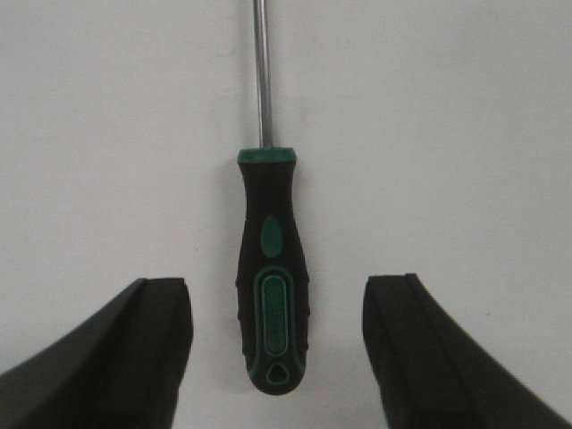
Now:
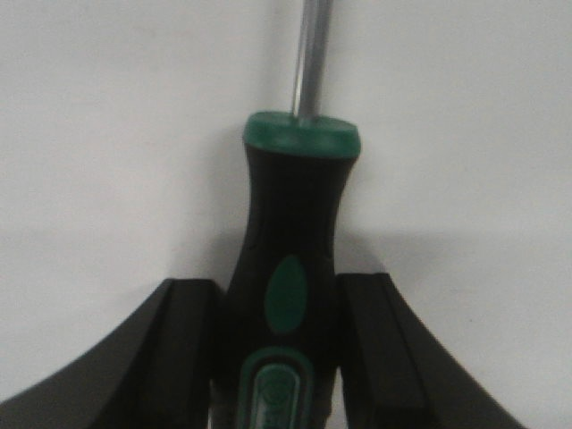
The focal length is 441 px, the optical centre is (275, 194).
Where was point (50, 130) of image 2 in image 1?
[137, 159]
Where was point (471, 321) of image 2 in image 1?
hidden
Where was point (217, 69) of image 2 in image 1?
[229, 127]
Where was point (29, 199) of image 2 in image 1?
[121, 199]
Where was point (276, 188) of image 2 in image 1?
[259, 181]
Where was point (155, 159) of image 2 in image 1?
[193, 176]
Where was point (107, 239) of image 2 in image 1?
[163, 223]
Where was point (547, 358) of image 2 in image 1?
hidden
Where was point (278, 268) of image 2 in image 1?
[260, 223]
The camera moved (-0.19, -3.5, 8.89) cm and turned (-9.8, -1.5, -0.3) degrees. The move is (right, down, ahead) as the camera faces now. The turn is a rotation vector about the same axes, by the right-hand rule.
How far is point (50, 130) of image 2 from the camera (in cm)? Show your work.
Same point in image 1: (137, 159)
Lens distortion: small
Without the rotation = (137, 159) rotated by (9.8, 1.5, 0.3) degrees = (146, 81)
Parallax in x = 146 − 50 = 96 px
Pixels from centre = 146 − 275 = -129 px
Depth = (focal length × move right − pixels from centre × move ahead) / parallax = (441 × (-0.19) − (-129) × 8.89) / 96 = (-83.79 − (-1146.81)) / 96 = 1063.02 / 96 = 11.1 cm
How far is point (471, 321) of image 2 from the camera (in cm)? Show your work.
Same point in image 1: hidden, so can't triangulate
Estimated depth ≈ 13.1 cm
